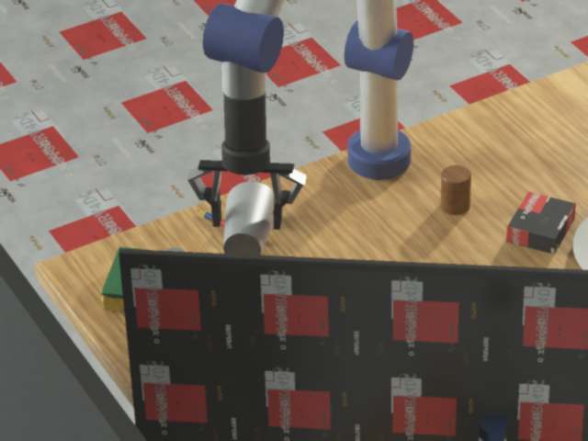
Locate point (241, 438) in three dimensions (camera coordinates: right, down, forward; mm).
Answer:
(-61, 252, 2605)

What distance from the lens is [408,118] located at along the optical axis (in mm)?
4461

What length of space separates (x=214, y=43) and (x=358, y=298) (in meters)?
0.422

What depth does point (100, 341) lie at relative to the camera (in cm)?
296.3

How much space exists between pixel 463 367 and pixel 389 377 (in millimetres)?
85

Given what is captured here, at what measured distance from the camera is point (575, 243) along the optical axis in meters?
3.068

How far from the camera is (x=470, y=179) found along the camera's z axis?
312.5cm

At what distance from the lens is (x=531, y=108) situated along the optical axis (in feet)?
10.953

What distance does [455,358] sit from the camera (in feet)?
8.180

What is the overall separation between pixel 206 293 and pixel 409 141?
2.714ft

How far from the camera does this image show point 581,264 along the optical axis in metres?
3.034

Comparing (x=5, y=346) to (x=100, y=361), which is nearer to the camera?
(x=5, y=346)

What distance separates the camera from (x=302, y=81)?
14.984 ft

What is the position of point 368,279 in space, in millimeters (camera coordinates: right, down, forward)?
(81, 64, 2433)

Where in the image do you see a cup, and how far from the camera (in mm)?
[248,219], 2820 mm

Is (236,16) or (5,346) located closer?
(5,346)

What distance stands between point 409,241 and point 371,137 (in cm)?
17.5

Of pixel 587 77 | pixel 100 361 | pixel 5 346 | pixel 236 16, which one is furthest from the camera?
pixel 587 77
